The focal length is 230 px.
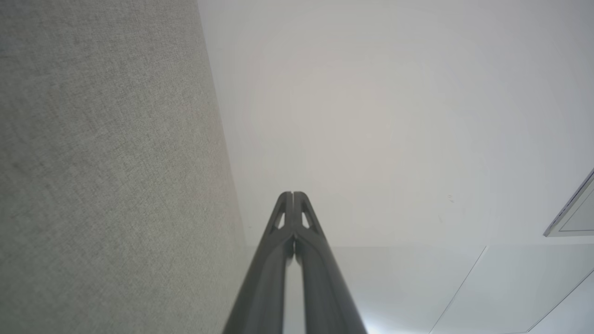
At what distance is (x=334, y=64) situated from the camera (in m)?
0.507

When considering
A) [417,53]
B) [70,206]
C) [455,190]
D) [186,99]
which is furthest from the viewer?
[455,190]

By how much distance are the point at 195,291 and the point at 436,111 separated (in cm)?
58.7

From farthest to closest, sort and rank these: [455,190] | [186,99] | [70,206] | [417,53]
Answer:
[455,190]
[417,53]
[186,99]
[70,206]

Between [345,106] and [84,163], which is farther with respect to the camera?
[345,106]

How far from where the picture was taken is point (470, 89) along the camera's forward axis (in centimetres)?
49.1

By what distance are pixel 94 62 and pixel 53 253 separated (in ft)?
0.391

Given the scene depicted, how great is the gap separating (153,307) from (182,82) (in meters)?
0.227

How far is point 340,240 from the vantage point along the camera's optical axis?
79.2 centimetres

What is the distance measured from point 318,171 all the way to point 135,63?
1.746 ft

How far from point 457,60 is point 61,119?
0.610 metres

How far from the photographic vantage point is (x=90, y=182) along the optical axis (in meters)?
0.141

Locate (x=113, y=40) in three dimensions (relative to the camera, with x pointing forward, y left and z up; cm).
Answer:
(15.9, 13.1, 8.5)

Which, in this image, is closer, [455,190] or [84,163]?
[84,163]

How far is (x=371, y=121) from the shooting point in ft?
1.852

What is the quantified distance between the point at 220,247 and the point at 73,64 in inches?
11.68

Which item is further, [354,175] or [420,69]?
[354,175]

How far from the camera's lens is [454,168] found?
598 millimetres

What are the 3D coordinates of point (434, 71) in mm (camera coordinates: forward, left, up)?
(485, -299, 188)

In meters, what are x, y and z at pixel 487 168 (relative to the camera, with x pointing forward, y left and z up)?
(0.585, -0.505, -0.027)

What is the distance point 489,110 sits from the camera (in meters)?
0.508

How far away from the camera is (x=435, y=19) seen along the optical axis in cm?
43.6

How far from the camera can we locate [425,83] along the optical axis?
501 mm
